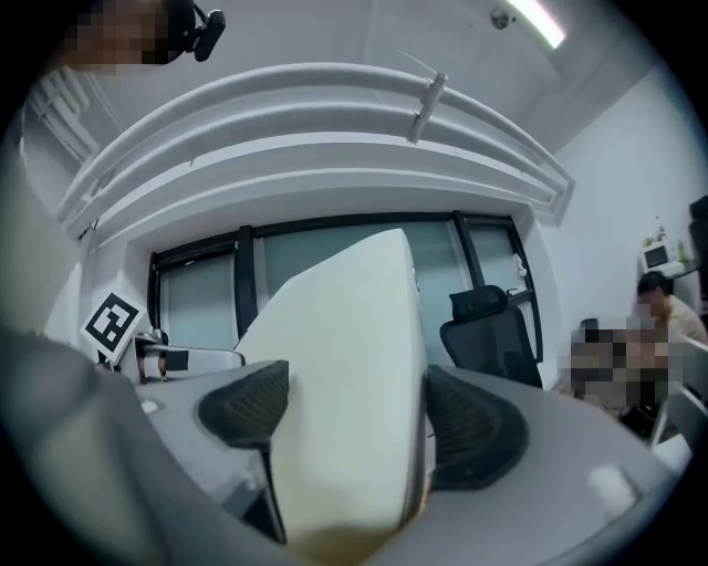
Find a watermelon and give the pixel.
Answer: not in view
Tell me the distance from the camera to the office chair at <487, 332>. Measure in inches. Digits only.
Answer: 27.7
